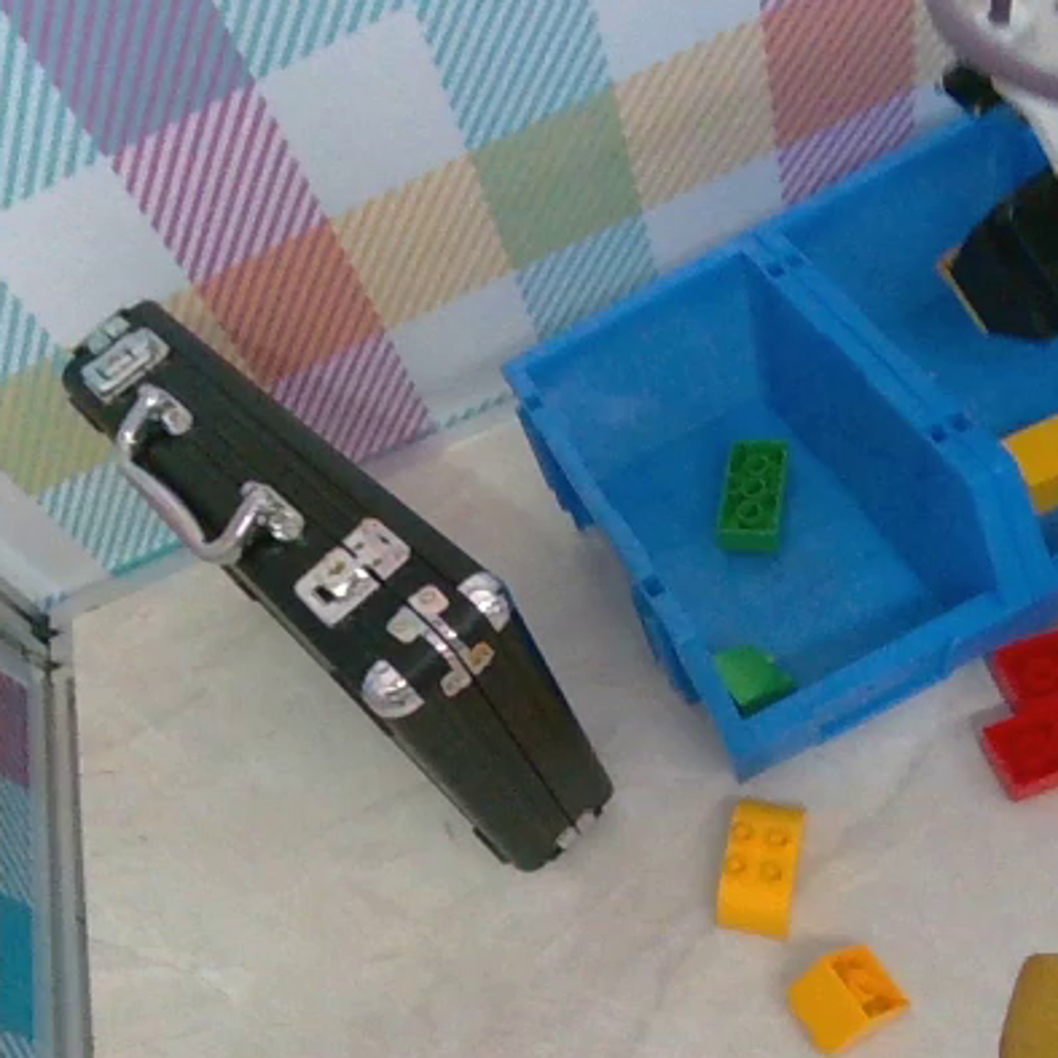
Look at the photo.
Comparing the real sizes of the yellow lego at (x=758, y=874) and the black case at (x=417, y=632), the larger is the black case.
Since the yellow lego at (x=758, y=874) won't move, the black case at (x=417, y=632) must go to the right in the image to meet it.
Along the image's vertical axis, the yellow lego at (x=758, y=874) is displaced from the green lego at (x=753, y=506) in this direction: down.
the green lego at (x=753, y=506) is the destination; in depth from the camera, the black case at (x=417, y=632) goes farther
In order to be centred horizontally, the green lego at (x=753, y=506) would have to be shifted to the left.
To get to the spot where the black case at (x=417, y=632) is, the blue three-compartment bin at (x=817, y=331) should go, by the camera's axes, 7.5 in to the left, 5.7 in down and 5.8 in back.
